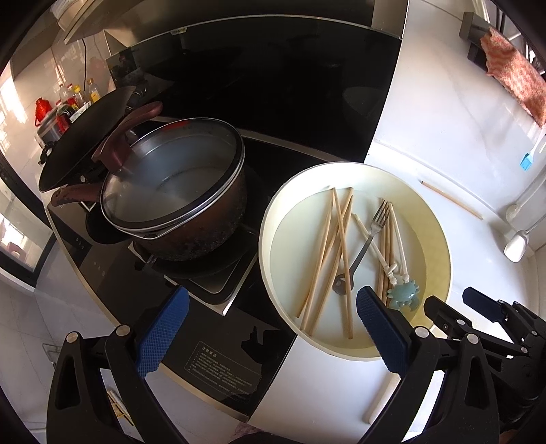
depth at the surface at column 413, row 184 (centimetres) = 40
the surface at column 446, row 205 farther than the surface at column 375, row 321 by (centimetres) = 29
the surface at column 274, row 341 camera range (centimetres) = 26
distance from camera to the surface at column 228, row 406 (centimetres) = 21
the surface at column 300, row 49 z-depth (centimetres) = 26
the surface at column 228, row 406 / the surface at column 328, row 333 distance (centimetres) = 18
